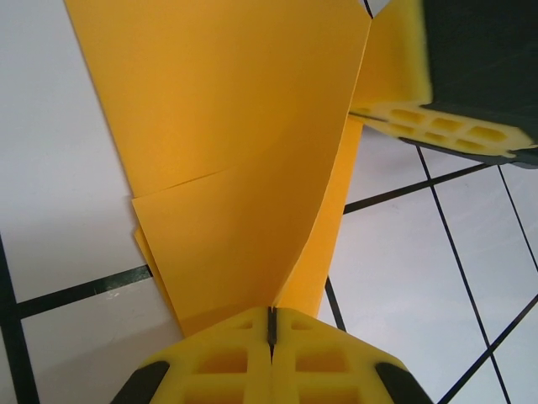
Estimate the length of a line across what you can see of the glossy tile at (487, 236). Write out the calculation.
Physical span ≈ 9.4 cm
Opposite edges: (466, 176), (516, 314)
Span in the image = √((516 − 466)² + (314 − 176)²) = 147 px
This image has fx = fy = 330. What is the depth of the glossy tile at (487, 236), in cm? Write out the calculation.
Depth = focal length × physical span ÷ span in the image = 330 × 9.4 ÷ 147 = 21.1 cm
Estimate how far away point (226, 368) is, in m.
0.07
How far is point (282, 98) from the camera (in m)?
0.12
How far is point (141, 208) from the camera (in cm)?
10.2
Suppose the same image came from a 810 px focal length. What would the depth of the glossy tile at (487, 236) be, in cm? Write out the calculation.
Depth = focal length × physical span ÷ span in the image = 810 × 9.4 ÷ 147 = 51.8 cm
